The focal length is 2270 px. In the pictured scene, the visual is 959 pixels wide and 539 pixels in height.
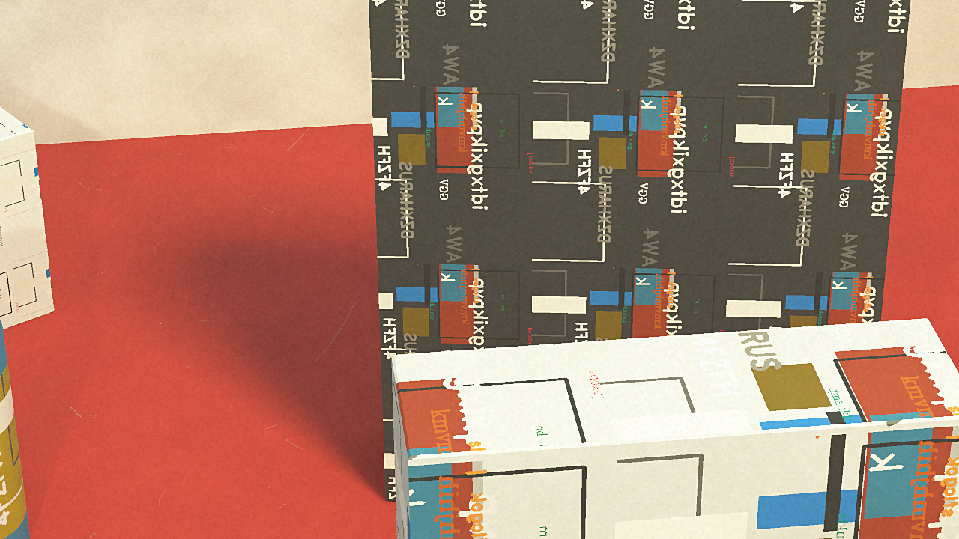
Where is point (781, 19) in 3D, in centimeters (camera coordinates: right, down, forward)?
(11.5, -9.5, 86.4)

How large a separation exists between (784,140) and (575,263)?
0.327ft

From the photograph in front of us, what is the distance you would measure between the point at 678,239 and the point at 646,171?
3.3 cm

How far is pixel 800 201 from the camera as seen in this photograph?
90.2 cm

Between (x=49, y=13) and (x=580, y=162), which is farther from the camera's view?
(x=49, y=13)

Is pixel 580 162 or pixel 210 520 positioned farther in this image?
pixel 210 520

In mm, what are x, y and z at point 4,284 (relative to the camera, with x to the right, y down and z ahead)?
(-231, 7, 1103)

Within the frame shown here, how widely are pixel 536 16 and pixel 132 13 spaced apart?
449 mm

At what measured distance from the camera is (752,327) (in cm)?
93.1

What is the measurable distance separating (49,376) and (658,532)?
1.552ft

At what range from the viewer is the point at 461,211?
2.993 feet

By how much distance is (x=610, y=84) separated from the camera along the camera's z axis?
88.1 cm

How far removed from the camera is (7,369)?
918 mm

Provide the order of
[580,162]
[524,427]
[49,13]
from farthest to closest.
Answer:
[49,13]
[580,162]
[524,427]

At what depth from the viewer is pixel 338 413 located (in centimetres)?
104.6

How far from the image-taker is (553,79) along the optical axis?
0.88 m

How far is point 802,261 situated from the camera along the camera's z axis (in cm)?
91.5

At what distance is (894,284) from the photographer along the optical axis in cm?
114.6

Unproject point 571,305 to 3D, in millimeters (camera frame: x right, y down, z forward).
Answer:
(38, 15, 931)

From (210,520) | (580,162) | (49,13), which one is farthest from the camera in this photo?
(49,13)

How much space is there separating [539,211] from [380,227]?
6.5 centimetres

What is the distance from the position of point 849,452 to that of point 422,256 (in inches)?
11.38

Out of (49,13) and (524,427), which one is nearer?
(524,427)
